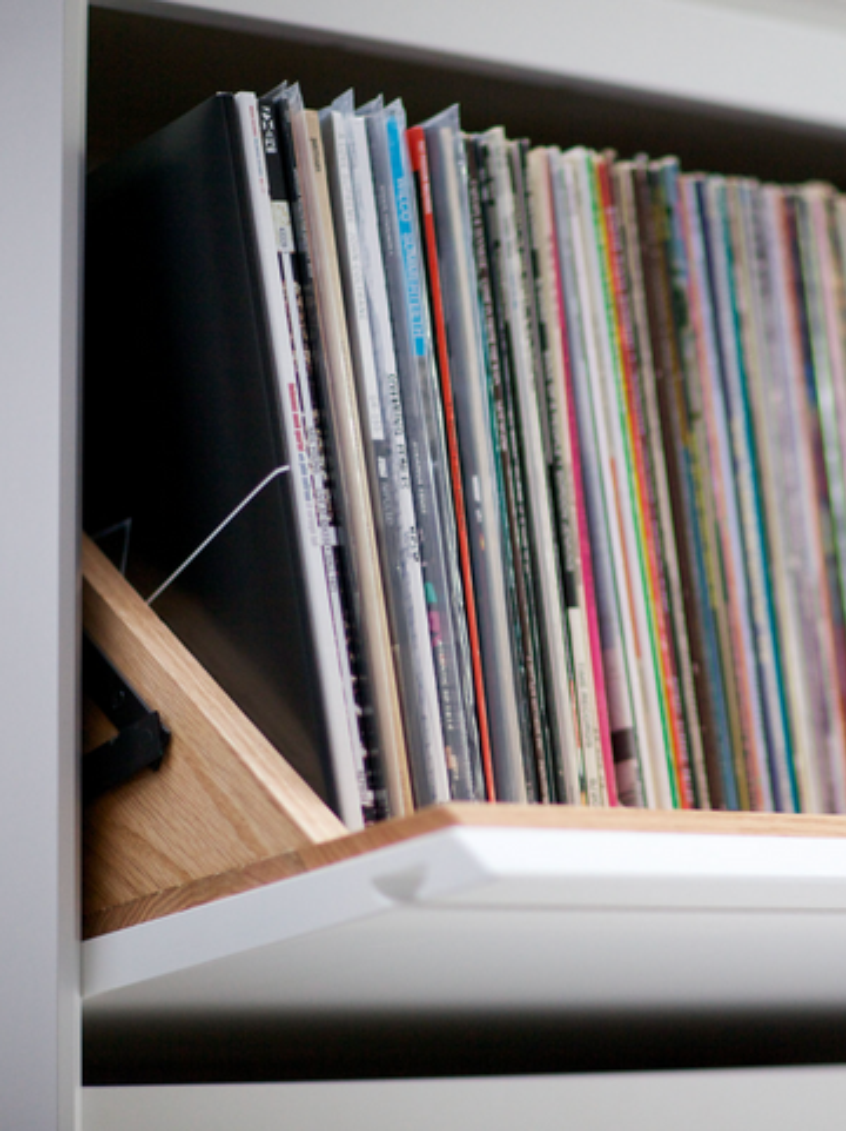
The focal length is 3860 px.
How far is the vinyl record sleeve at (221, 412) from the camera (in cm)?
171.3
